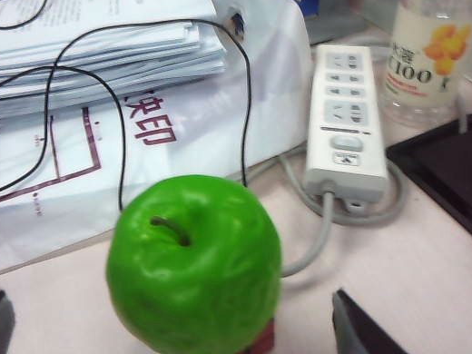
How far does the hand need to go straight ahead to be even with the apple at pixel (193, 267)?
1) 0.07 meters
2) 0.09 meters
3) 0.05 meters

3) 0.05 meters

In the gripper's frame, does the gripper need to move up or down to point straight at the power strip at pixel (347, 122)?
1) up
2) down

2) down

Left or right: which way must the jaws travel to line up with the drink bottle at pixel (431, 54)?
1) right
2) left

1) right

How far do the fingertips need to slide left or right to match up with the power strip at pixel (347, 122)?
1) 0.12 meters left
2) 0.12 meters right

2) 0.12 meters right

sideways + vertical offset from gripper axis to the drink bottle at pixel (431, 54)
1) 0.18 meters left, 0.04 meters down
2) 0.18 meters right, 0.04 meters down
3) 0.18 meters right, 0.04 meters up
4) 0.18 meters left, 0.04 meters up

2) 0.18 meters right, 0.04 meters down

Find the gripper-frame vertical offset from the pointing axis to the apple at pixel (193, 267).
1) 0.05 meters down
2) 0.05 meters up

1) 0.05 meters down

